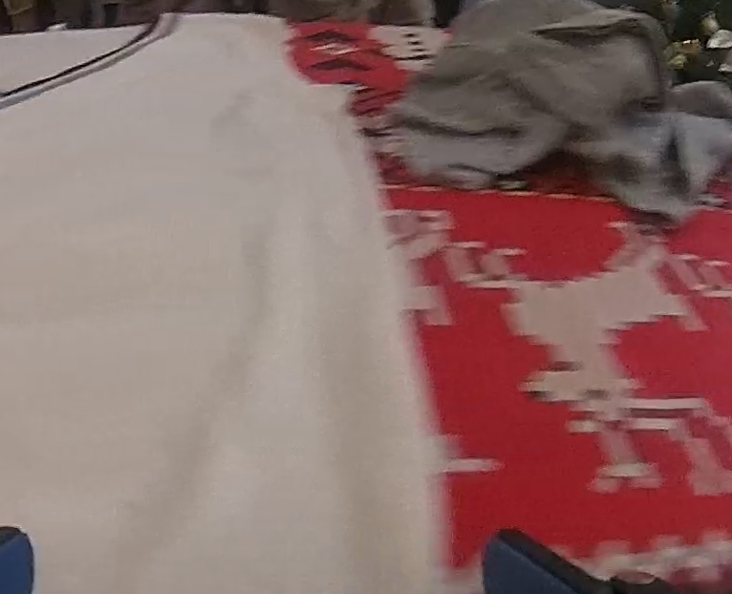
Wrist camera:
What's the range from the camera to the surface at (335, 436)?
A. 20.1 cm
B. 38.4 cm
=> A.
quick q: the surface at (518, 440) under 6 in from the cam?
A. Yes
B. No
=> B.
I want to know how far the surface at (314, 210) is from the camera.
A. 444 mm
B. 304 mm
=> B.
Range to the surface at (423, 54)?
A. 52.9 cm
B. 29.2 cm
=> A.
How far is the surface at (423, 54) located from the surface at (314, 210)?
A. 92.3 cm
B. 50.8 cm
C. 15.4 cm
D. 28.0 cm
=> D.
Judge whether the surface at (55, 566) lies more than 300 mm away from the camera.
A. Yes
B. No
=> B.
